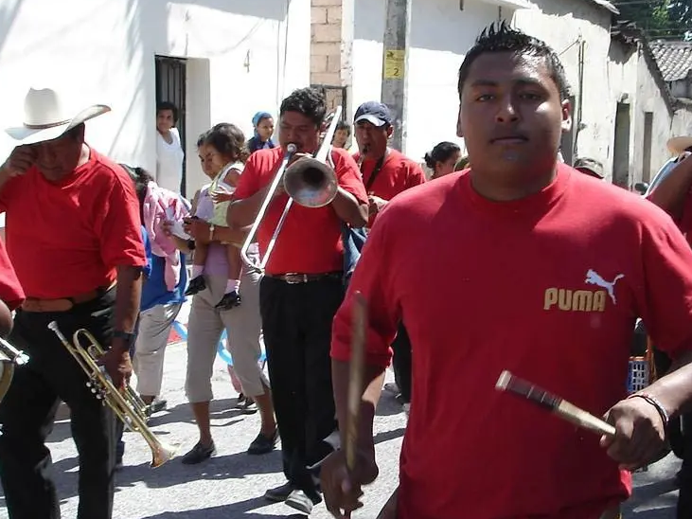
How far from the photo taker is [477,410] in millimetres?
2538

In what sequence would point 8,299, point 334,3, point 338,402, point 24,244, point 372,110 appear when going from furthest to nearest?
point 334,3 → point 372,110 → point 24,244 → point 8,299 → point 338,402

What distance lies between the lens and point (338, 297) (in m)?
5.95

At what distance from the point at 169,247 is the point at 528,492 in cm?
566

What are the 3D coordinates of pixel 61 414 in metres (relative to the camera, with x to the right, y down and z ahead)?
(-1.90, 1.04, 8.05)

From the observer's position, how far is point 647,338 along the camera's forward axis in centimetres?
320

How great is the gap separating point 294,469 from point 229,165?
8.19ft

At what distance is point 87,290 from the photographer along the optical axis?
5.11 m

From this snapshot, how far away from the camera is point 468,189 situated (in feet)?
8.86

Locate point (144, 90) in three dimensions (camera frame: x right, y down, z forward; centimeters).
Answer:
(-216, -182, 1298)

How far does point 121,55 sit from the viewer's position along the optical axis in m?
12.6

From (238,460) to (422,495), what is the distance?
4.48m

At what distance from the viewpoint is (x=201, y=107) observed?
14.1 m

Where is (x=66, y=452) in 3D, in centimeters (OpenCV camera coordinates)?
(-166, 115, 714)

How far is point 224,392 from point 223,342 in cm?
46

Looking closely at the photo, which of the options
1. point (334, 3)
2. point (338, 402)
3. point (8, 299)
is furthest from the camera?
point (334, 3)

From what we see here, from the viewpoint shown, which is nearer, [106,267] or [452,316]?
[452,316]

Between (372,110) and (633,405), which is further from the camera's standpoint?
(372,110)

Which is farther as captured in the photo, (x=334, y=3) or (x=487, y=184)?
(x=334, y=3)

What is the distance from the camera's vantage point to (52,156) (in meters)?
4.97

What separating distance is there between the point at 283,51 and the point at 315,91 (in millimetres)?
9271

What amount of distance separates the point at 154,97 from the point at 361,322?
10845 mm

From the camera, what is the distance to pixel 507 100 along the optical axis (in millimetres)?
2579
